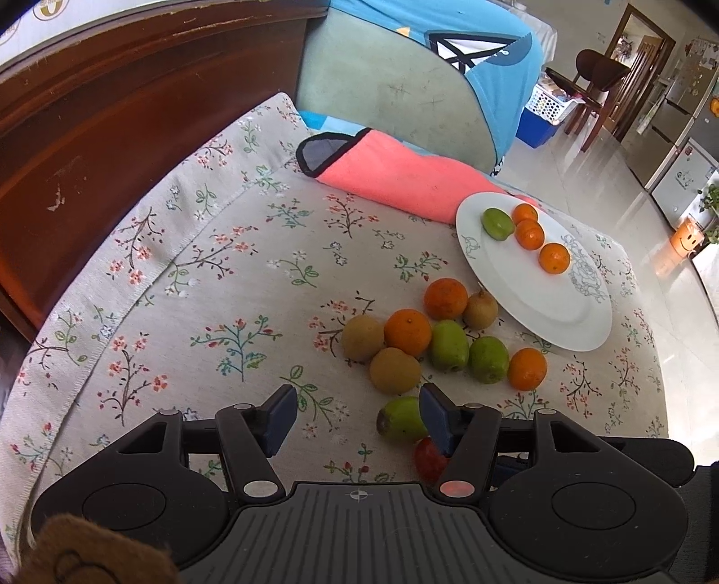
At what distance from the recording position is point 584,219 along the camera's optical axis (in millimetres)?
1177

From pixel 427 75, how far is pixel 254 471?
0.466 m

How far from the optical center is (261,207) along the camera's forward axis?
282 millimetres

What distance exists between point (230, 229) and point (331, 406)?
166 millimetres

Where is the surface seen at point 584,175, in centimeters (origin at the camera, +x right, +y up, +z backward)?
(132.1, 79.5, -153.7)

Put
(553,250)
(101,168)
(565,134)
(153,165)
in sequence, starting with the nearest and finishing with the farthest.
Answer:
1. (101,168)
2. (153,165)
3. (553,250)
4. (565,134)

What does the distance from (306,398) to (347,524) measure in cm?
14.9

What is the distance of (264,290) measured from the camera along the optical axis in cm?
22.9

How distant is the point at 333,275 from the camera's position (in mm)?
250

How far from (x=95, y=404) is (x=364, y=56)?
484mm

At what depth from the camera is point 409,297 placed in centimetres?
25.4

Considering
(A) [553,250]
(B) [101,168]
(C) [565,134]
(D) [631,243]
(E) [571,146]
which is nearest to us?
(B) [101,168]

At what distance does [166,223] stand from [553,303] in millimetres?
350

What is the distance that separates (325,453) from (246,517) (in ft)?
0.444

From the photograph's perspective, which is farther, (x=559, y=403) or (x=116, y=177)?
(x=559, y=403)

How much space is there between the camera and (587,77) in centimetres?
171.3

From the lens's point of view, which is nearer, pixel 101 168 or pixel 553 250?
pixel 101 168

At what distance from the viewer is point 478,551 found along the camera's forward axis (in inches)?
1.62

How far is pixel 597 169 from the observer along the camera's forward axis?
5.752ft

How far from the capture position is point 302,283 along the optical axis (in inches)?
9.41

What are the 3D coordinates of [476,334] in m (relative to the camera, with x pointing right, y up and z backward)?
(0.090, -0.018, -0.249)

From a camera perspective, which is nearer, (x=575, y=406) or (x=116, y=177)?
(x=116, y=177)

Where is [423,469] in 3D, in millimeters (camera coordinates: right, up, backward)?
(37, -91, -175)
